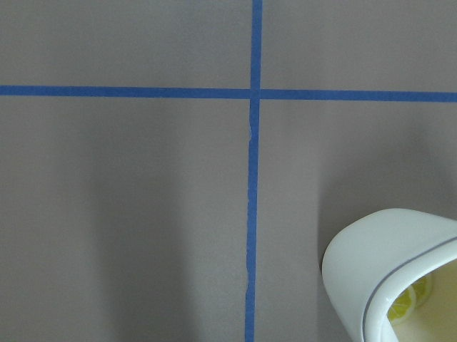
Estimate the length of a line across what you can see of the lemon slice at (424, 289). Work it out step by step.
Physical size ≈ 1.8 cm
Endpoints: (415, 291), (431, 288)
Size in pixels = √((431 − 415)² + (291 − 288)²) = 16 px
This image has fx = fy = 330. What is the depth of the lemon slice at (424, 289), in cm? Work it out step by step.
Distance = focal length × physical size / size in pixels = 330 × 1.8 / 16 = 37.1 cm
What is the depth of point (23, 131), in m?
0.331
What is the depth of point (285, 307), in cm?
35.1
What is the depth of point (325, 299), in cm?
35.1
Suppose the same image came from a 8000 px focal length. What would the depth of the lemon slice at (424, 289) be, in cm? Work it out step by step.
Distance = focal length × physical size / size in pixels = 8000 × 1.8 / 16 = 900.0 cm
